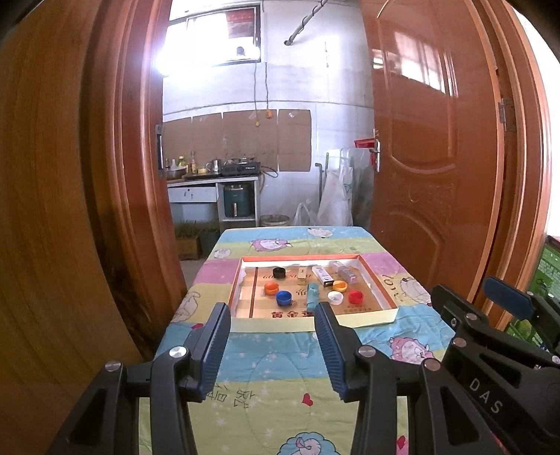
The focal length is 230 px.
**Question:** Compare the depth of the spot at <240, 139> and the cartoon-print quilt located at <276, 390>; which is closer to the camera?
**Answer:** cartoon-print quilt located at <276, 390>

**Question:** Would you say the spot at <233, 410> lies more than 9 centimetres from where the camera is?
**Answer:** Yes

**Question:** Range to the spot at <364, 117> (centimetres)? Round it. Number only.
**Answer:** 214

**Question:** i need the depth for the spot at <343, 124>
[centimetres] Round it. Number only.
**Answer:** 216

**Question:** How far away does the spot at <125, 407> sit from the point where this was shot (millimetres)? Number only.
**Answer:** 44

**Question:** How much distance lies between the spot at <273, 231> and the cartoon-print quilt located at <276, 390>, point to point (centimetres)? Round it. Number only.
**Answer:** 61

